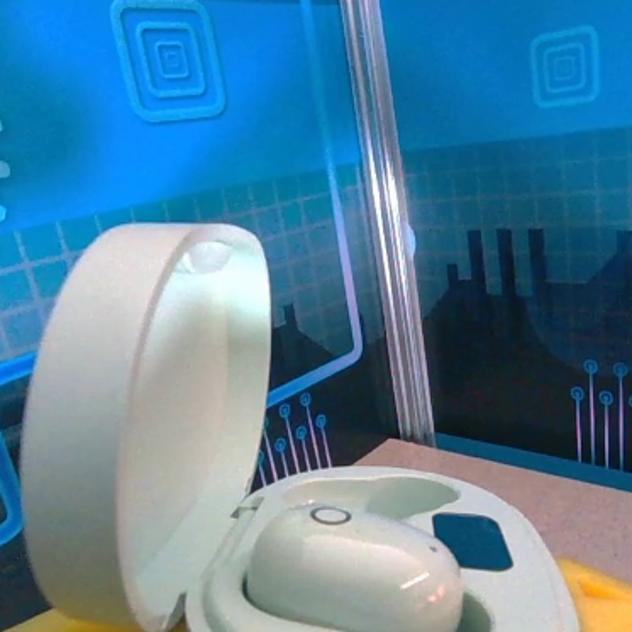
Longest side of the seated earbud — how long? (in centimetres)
Roughly 2.0 cm
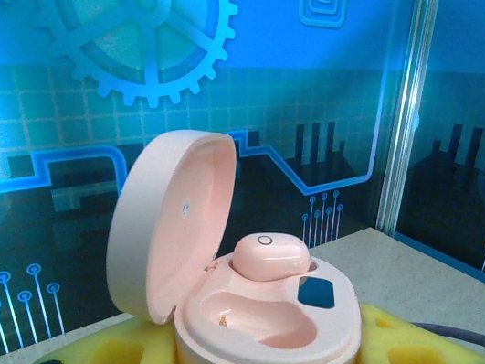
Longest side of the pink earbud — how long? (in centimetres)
Roughly 2.0 cm
